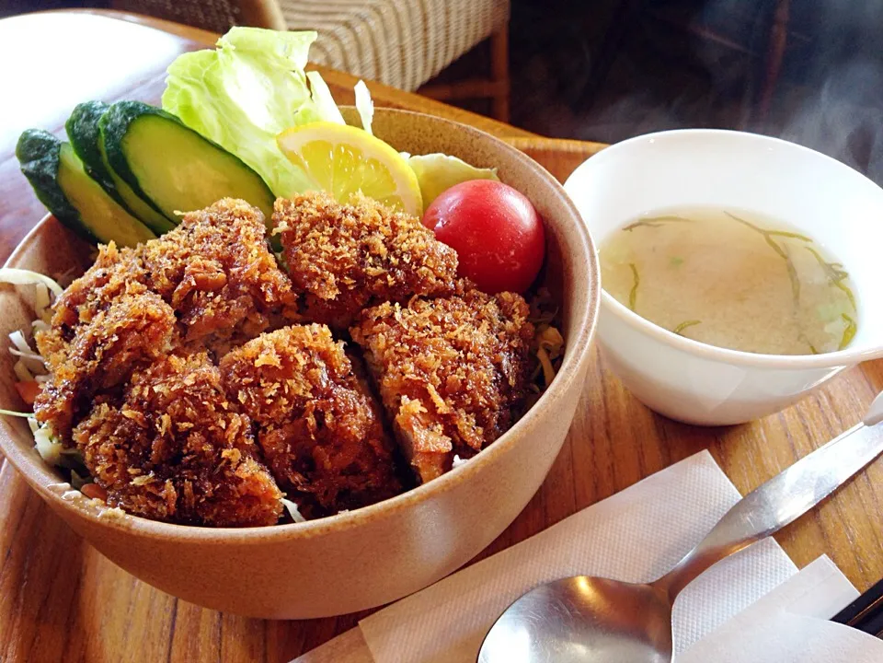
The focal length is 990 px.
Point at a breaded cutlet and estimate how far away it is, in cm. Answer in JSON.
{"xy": [186, 279], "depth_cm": 25.1}
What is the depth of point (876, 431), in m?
0.267
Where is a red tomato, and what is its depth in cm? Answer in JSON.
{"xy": [490, 234], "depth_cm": 27.3}
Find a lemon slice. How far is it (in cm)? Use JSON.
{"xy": [351, 164], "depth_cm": 29.2}
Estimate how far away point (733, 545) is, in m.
0.245
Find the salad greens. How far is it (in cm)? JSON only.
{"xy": [276, 105], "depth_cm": 32.4}
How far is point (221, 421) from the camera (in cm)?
23.0
